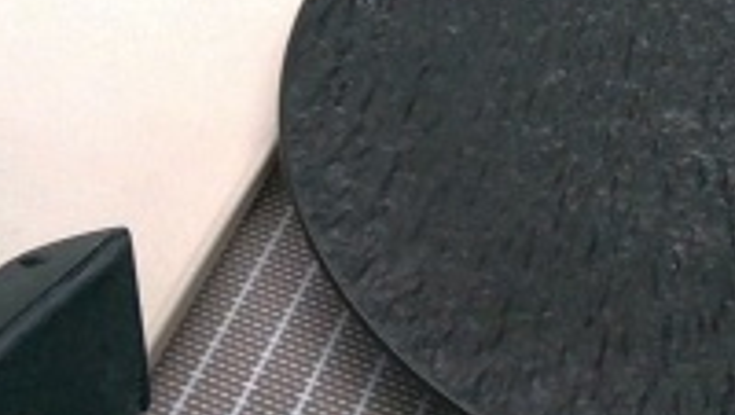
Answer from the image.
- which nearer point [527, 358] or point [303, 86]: point [527, 358]
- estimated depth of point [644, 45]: 20.9 centimetres
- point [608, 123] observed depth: 19.8 centimetres
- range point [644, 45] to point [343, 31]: 8.1 centimetres
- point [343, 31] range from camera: 20.9 centimetres
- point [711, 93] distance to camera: 20.0 centimetres
